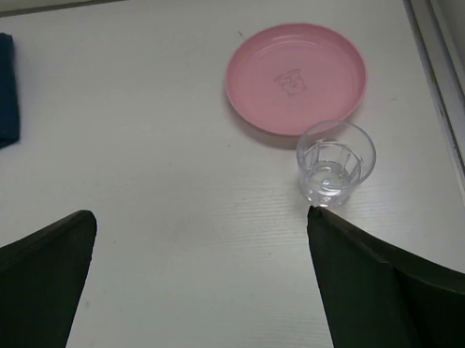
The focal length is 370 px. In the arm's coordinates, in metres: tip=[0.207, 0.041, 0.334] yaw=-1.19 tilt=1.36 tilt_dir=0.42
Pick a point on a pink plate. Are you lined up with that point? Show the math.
Pink plate: pixel (296, 79)
Where the gripper would land if lowered straight down: (254, 309)
Gap right in the picture ≈ 0.080 m
Gap up in the picture ≈ 0.317 m
Picture right, in the arm's axes = (cos(yaw), sin(yaw)) = (cos(-1.19), sin(-1.19)) = (0.372, -0.928)
Picture up, in the arm's axes = (-sin(yaw), cos(yaw)) = (0.928, 0.372)
Move = gap right · picture right + gap up · picture up = 0.080 · (0.372, -0.928) + 0.317 · (0.928, 0.372) = (0.324, 0.044) m
Goal = tip + move = (0.207, 0.041) + (0.324, 0.044) = (0.531, 0.085) m
Distance to move = √(0.324² + 0.044²) = 0.327 m
Lined up (within 0.02 m)? 0.327 ≥ 0.02, so no
